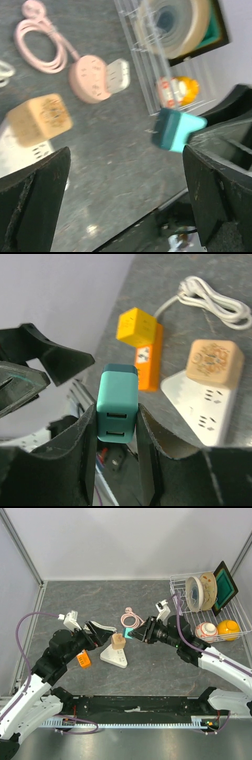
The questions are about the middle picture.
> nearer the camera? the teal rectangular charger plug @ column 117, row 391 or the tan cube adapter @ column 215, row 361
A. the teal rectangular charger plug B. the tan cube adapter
A
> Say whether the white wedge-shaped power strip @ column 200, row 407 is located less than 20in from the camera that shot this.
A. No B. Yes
B
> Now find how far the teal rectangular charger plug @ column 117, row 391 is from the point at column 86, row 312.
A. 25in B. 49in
A
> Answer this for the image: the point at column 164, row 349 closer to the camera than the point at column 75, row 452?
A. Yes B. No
B
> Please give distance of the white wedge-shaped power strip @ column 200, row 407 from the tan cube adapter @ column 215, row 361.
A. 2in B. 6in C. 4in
C
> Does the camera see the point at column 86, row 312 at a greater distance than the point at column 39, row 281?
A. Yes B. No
A
